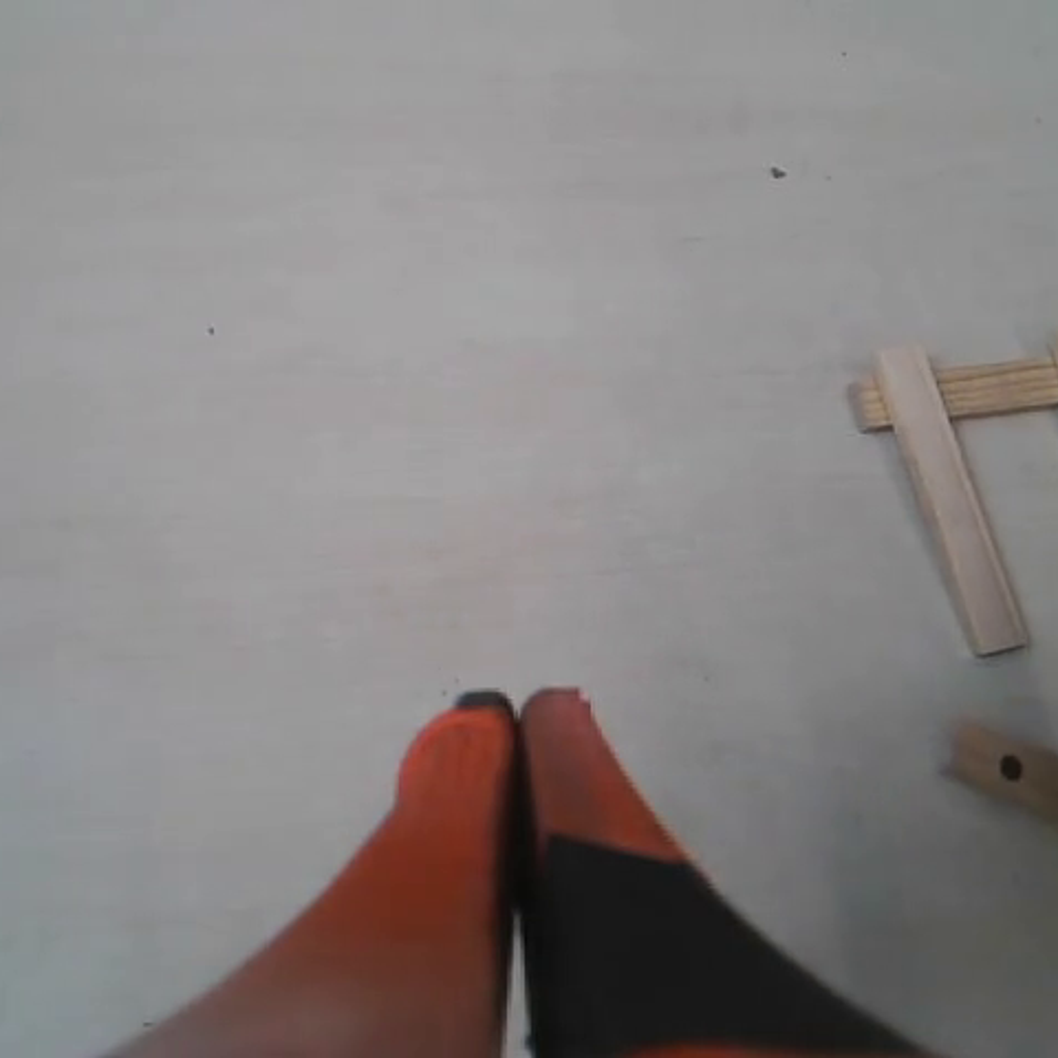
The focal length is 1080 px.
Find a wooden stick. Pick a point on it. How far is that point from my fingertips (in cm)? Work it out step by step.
Where the fingertips would meet: pixel (526, 769), depth ≈ 12.0 cm
Wooden stick: pixel (951, 508), depth ≈ 37.4 cm
Ahead = object depth - fingertip depth = 37.4 - 12.0 = 25.4 cm
Right of the fingertips ≈ 14.9 cm
Down from the fingertips ≈ -2.2 cm
Distance = sqrt(ahead^2 + right^2 + down^2) = sqrt(25.4^2 + 14.9^2 + (-2.2)^2) = 29.5 cm
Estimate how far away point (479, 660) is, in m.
0.330
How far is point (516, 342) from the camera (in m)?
0.373
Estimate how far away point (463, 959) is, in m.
0.069
